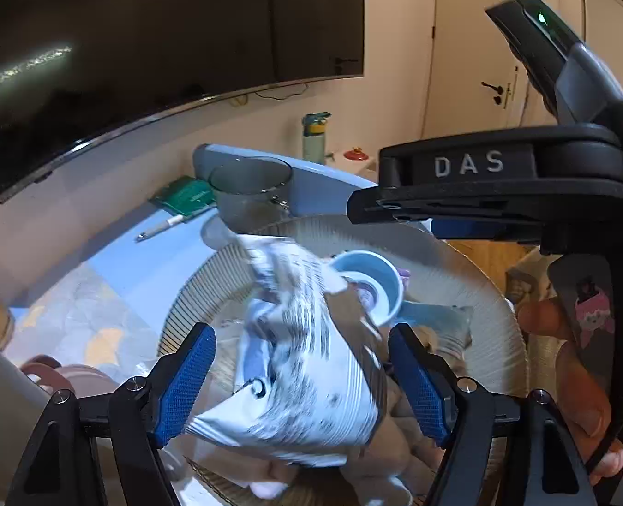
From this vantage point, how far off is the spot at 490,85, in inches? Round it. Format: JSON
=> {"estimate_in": 50}
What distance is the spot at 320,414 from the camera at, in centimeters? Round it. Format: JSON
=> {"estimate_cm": 9}
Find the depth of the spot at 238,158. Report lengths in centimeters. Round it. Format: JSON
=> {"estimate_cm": 40}
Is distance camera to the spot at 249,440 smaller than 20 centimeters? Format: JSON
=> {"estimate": true}
